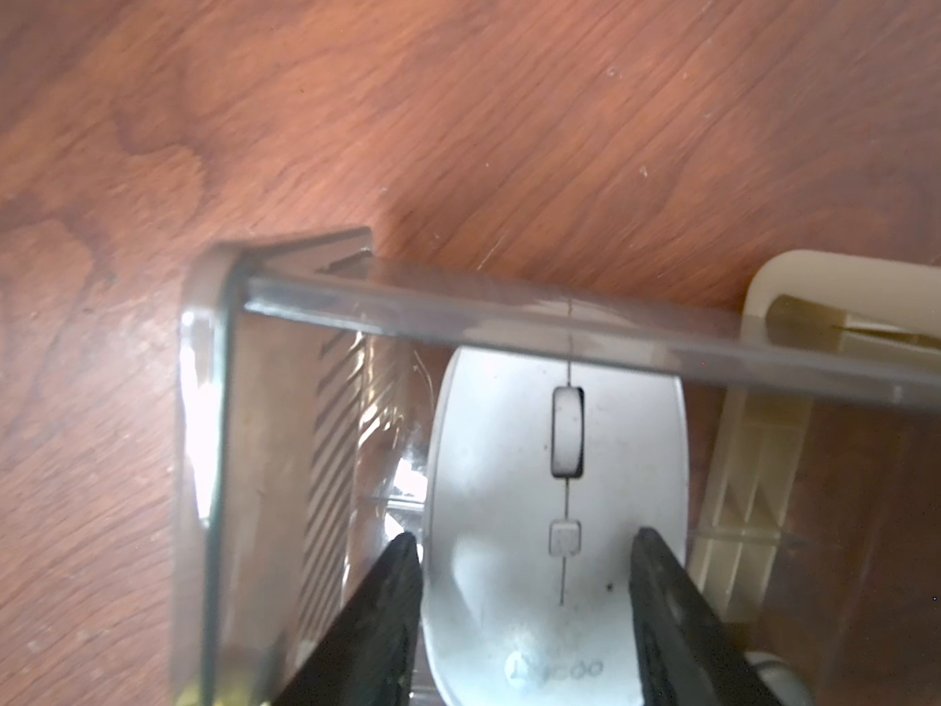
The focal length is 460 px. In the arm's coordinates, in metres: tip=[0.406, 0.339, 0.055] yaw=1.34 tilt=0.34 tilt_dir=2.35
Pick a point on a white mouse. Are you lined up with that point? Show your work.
White mouse: pixel (555, 498)
Where the gripper would land: (537, 564)
Offset right in the image ≈ 0.003 m
Offset up in the image ≈ 0.014 m
Image right, in the arm's axes = (cos(yaw), sin(yaw)) = (cos(1.34), sin(1.34)) = (0.229, 0.973)
Image up, in the arm's axes = (-sin(yaw), cos(yaw)) = (-0.973, 0.229)
Move = offset right · image right + offset up · image up = 0.003 · (0.229, 0.973) + 0.014 · (-0.973, 0.229) = (-0.013, 0.006) m
New position = tip + move = (0.406, 0.339) + (-0.013, 0.006) = (0.393, 0.345) m
Distance to move = √((-0.013)² + 0.006²) = 0.014 m
Lined up (within 0.02 m)? 0.014 < 0.02, so yes
